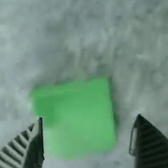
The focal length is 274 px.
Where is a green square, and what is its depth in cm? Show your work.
Position in the image: (75, 117)
Opposite edges: (70, 82), (79, 156)
Size in pixels = √((79 − 70)² + (156 − 82)²) = 75 px
True size ≈ 3.7 cm
Depth = focal length × true size / size in pixels = 274 × 3.7 / 75 = 13.5 cm
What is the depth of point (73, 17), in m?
0.118
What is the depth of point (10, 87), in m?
0.129
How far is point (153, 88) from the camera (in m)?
0.132
